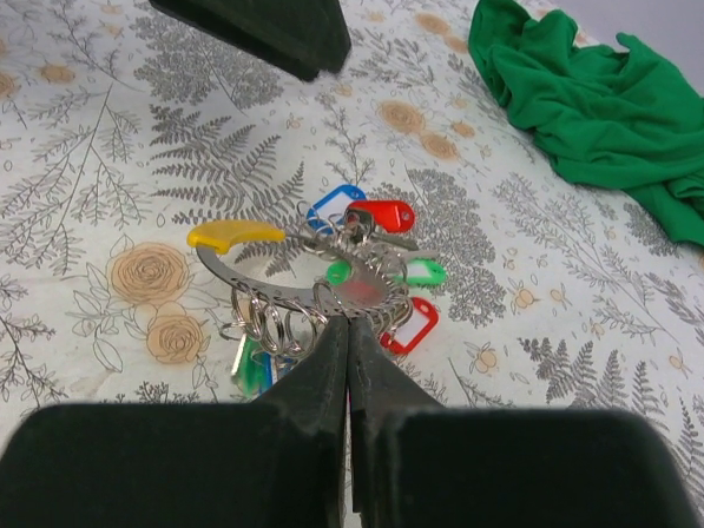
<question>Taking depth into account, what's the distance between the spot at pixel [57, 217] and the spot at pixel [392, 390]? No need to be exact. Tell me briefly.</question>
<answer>Around 23cm.</answer>
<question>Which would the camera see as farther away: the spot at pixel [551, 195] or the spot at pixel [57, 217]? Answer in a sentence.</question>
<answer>The spot at pixel [551, 195] is further.</answer>
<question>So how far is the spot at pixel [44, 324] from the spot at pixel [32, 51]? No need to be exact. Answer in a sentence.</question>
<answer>It's about 22cm.</answer>
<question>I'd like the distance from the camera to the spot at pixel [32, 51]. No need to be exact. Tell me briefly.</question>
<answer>Estimated at 31cm.</answer>
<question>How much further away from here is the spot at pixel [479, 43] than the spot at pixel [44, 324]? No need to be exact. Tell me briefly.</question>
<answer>Roughly 26cm.</answer>
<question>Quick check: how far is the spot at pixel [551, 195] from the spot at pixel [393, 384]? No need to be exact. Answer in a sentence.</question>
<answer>My estimate is 33cm.</answer>
